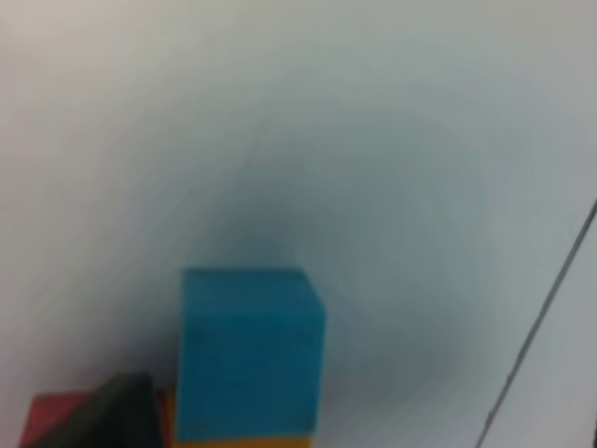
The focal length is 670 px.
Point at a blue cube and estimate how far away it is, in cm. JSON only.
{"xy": [248, 350], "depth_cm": 17.2}
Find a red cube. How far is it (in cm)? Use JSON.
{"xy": [45, 415], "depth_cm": 19.4}
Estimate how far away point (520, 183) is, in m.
0.245
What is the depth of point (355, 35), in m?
0.212
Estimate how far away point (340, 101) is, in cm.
21.6
